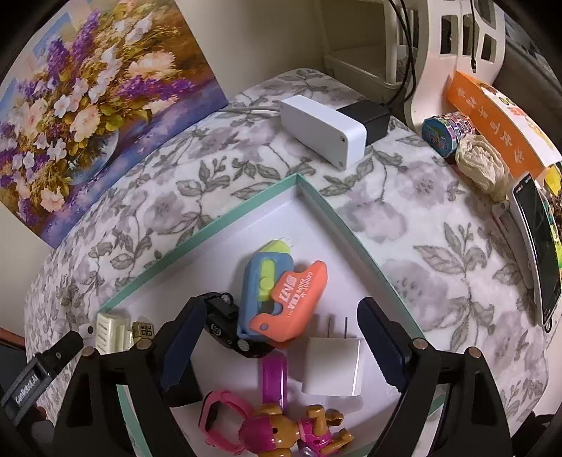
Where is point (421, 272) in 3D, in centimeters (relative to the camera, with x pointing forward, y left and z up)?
(15.6, -12.2, -2.7)

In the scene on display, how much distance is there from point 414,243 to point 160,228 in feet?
0.93

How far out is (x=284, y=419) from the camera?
109 millimetres

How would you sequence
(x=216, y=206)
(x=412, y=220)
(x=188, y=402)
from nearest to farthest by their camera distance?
1. (x=188, y=402)
2. (x=412, y=220)
3. (x=216, y=206)

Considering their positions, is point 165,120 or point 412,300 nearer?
point 412,300

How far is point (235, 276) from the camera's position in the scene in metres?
0.19

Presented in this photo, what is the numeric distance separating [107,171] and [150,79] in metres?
0.19

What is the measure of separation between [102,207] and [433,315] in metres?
0.52

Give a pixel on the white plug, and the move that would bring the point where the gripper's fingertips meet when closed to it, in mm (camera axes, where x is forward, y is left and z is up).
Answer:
[332,366], offset (-8, -33, -44)

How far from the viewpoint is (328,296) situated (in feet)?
0.55

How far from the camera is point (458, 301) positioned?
0.14 meters

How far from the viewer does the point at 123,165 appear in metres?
0.32

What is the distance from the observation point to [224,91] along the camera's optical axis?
0.35 m

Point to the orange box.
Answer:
(492, 120)

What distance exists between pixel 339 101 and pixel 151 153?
0.34 metres

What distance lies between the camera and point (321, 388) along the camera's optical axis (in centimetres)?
11.6

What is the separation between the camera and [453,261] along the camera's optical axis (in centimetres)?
15.0

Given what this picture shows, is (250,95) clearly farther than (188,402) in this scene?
Yes

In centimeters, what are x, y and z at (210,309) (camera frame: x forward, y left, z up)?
(15.5, 5.4, -5.2)

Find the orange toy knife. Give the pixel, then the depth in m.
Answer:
(293, 299), 0.139 m
